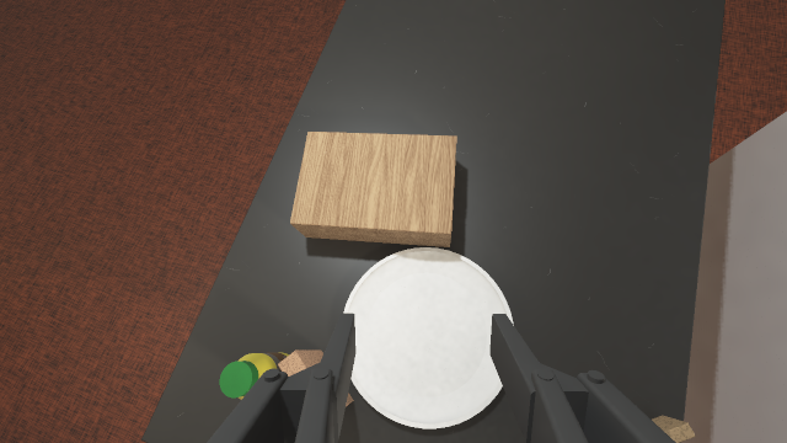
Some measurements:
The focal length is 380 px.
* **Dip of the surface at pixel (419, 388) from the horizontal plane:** 0°
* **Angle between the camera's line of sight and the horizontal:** 70°
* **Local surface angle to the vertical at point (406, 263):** 69°
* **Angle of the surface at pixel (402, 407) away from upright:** 68°
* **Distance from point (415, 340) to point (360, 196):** 0.17 m
